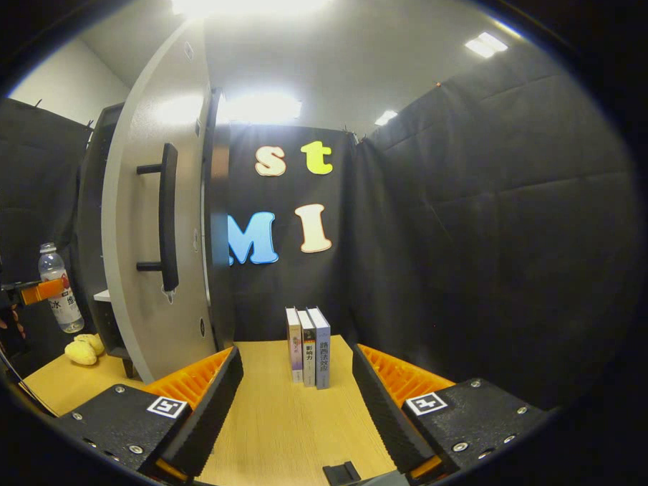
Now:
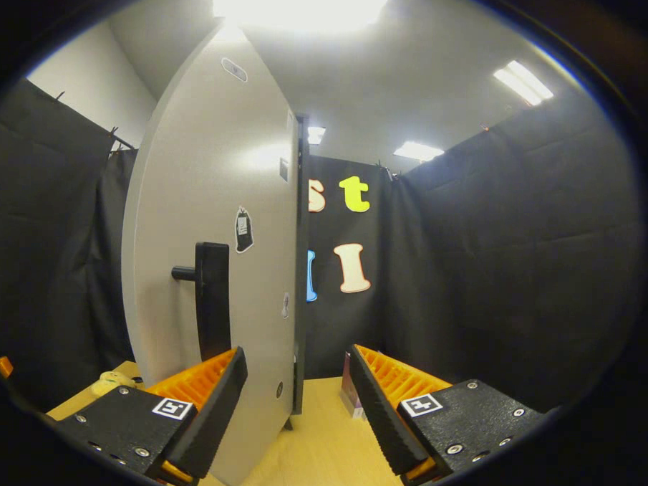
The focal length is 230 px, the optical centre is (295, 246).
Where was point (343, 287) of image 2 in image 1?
[303, 248]
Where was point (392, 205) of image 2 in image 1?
[355, 166]
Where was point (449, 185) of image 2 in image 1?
[406, 140]
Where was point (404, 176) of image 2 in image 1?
[368, 138]
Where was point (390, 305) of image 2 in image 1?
[354, 263]
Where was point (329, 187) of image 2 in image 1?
[291, 152]
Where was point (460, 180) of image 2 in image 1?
[416, 134]
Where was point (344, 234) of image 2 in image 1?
[306, 196]
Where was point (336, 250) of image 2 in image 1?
[297, 211]
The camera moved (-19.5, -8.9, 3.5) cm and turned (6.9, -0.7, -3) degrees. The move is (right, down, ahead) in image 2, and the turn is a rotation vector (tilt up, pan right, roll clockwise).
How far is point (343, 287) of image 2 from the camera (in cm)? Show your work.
Same point in image 1: (303, 248)
Lens distortion: too large to triangulate
Depth ≈ 118.3 cm
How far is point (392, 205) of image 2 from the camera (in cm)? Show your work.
Same point in image 1: (355, 166)
Lens distortion: too large to triangulate
Depth ≈ 135.6 cm
